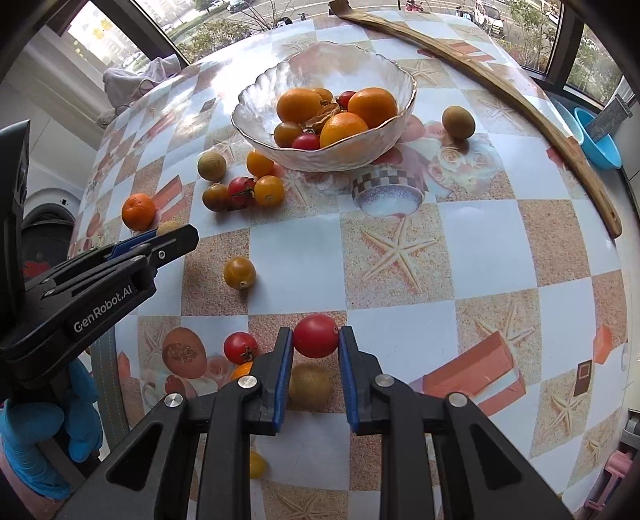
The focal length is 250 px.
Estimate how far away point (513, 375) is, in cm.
10.5
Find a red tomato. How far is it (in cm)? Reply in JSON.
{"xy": [316, 331], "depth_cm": 11.1}
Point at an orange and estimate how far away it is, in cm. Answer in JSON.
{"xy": [374, 103], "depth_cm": 13.3}
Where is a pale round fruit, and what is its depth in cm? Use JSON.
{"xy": [212, 165], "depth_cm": 17.8}
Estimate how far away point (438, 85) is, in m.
0.160
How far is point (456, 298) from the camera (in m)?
0.127
